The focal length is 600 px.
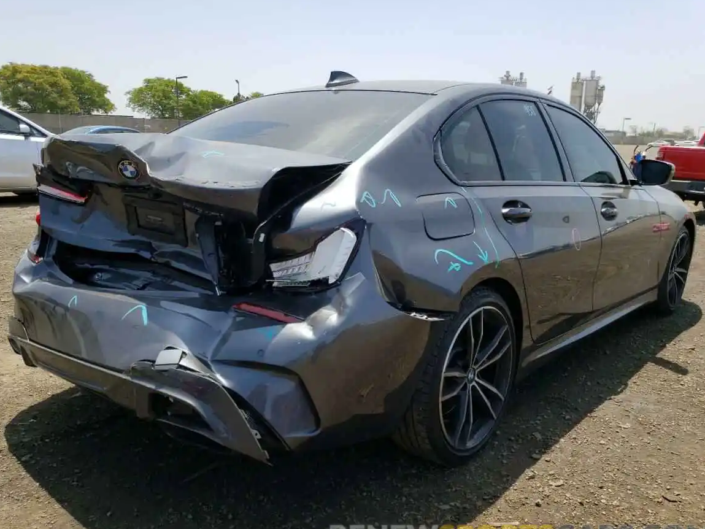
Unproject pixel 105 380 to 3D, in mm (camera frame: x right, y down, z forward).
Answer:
(-839, 394, 2028)

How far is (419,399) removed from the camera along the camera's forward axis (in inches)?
88.9

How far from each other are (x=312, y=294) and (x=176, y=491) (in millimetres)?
998

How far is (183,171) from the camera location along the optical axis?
2013 mm

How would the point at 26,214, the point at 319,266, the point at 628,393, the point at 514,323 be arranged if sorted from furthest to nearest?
the point at 26,214 → the point at 628,393 → the point at 514,323 → the point at 319,266

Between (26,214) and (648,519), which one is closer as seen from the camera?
(648,519)

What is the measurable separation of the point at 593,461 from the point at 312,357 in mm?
1574

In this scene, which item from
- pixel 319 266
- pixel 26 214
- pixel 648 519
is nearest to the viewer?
pixel 319 266

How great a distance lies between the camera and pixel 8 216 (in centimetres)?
778

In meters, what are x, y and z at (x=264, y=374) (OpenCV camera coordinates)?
(-0.27, 0.33, 1.83)

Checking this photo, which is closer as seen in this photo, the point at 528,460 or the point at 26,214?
the point at 528,460

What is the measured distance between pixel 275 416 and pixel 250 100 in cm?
199

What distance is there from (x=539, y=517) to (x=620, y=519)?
31 centimetres

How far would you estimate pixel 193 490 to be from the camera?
227 centimetres

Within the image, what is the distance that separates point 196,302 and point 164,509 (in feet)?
2.61

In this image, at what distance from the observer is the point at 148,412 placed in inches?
74.6

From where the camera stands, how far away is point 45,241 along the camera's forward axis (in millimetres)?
2499

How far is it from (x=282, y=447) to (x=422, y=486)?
2.67ft

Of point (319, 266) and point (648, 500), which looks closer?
point (319, 266)

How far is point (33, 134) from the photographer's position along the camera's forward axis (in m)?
9.01

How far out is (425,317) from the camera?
2151 mm

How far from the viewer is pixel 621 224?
3.65 metres

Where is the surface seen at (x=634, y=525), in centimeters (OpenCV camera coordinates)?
(105, 98, 226)
